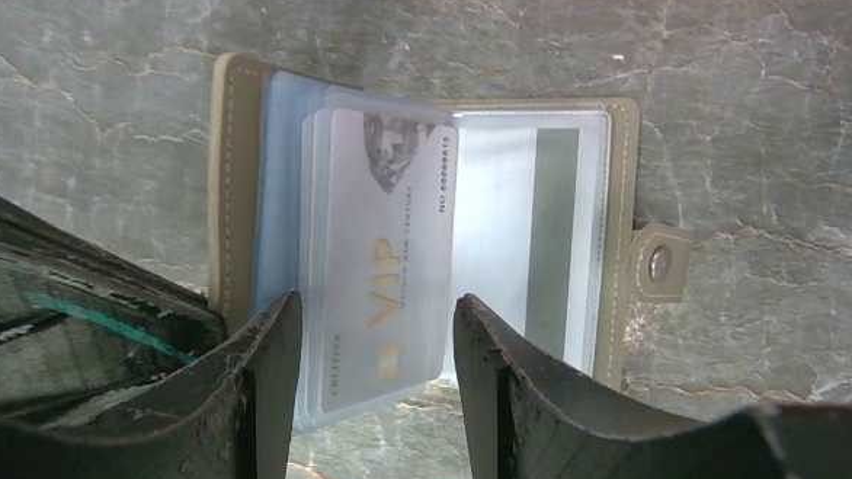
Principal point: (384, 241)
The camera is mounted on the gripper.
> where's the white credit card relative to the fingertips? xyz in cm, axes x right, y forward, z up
(0.1, 2.1, 1.8)
